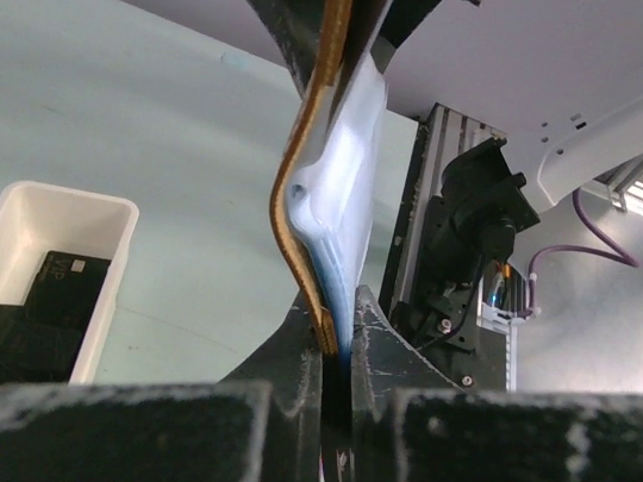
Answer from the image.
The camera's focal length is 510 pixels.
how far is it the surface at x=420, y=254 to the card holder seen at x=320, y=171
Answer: 18.3 in
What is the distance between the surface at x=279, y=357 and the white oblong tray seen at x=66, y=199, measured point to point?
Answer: 14.9 in
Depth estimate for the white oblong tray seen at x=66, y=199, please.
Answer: 16.3 in
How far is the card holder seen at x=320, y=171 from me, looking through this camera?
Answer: 3.7 in
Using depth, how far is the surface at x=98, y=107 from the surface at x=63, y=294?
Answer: 9.8 in
